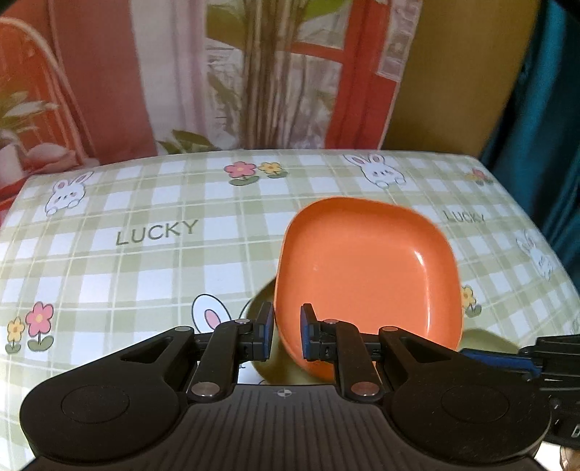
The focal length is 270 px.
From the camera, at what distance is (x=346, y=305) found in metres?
0.186

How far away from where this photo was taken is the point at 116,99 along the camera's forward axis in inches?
11.66

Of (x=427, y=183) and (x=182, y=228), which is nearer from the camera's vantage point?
(x=182, y=228)

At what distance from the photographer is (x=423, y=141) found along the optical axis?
1.569 feet

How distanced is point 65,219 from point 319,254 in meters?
0.318

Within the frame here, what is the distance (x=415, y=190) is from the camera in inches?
14.44

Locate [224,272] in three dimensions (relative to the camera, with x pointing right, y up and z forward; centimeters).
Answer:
(-5.7, -2.6, 24.9)

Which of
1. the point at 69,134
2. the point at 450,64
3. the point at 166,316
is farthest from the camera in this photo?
the point at 450,64

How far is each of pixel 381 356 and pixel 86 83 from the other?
44.2 cm

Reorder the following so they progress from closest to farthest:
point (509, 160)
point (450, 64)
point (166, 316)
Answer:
point (166, 316) → point (450, 64) → point (509, 160)

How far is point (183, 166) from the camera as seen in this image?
1.144 feet

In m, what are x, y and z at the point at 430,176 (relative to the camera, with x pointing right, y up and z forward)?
(0.248, 0.117, 0.404)

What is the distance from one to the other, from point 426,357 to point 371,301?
115 mm

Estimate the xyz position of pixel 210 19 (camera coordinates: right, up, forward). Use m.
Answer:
(-0.093, 0.284, 0.243)

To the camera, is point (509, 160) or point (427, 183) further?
point (509, 160)

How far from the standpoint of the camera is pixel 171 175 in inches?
13.19

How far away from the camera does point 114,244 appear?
25.3 centimetres

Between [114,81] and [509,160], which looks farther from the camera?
[509,160]

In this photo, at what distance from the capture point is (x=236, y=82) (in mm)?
333

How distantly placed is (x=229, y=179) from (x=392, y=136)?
0.321m

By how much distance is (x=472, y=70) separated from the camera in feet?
1.141

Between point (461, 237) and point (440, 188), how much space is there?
0.107 m

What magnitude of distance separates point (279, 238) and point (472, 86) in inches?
19.66
